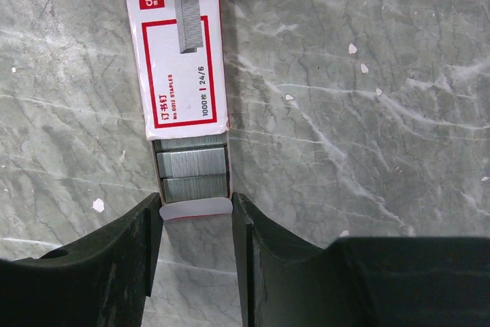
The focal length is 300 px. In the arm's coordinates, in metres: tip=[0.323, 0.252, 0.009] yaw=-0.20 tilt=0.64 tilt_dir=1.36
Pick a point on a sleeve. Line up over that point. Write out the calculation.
Sleeve: at (184, 68)
Where the gripper would land: (197, 199)
Error right in the image ≈ -0.004 m
Error up in the image ≈ 0.062 m
Image right, in the arm's axes = (cos(yaw), sin(yaw)) = (cos(-0.20), sin(-0.20)) = (0.980, -0.199)
Image up, in the arm's axes = (-sin(yaw), cos(yaw)) = (0.199, 0.980)
Move = error right × image right + error up × image up = -0.004 × (0.980, -0.199) + 0.062 × (0.199, 0.980) = (0.008, 0.062) m
Target = tip + move = (0.323, 0.252) + (0.008, 0.062) = (0.331, 0.314) m
Distance to move = √(0.008² + 0.062²) = 0.063 m
Lined up before the move (within 0.02 m)? 0.063 ≥ 0.02, so no
